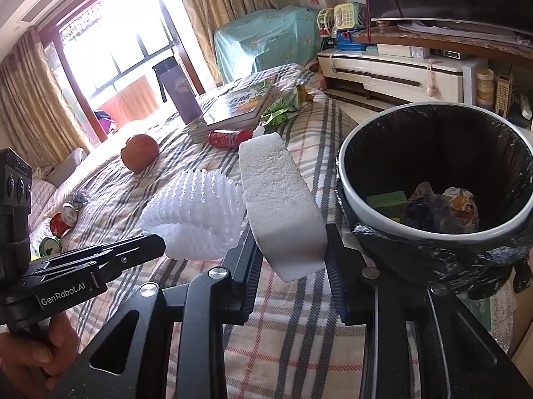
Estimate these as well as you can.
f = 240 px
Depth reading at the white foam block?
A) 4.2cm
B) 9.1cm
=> B) 9.1cm
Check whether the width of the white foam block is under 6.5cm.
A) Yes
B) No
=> A) Yes
